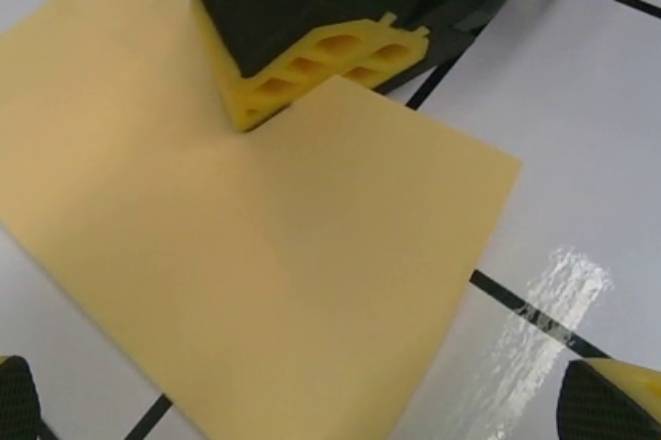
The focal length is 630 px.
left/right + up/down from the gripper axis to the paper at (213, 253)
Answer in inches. 0.9 left and 1.2 down
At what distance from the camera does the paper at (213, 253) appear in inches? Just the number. 6.9
